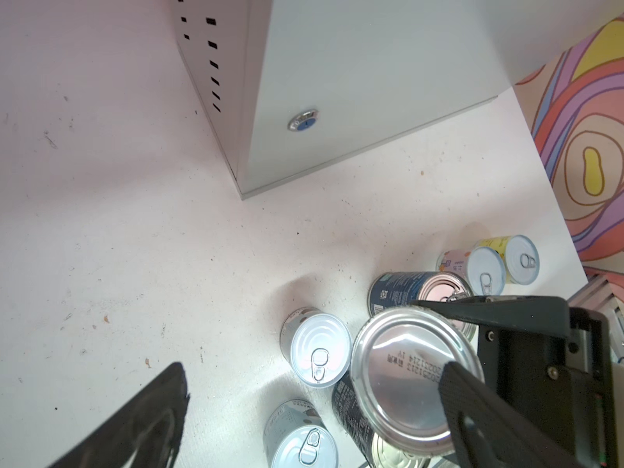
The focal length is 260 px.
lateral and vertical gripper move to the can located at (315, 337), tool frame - Right 0.4 cm; down 14.8 cm.
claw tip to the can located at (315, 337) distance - 21.4 cm.
